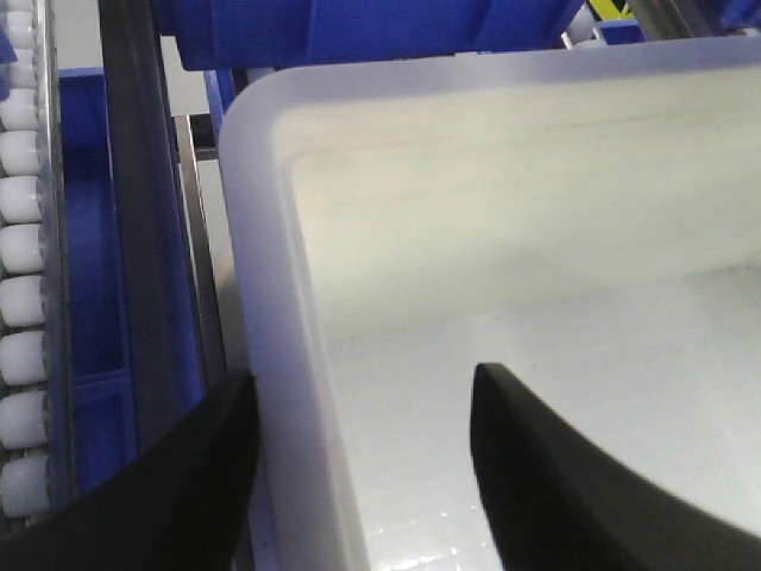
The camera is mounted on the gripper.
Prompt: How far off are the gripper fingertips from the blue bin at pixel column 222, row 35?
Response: 37.1 centimeters, roughly.

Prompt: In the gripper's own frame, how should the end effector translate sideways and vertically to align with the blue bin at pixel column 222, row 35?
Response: It's 9.7 centimeters to the left and 6.6 centimeters up.

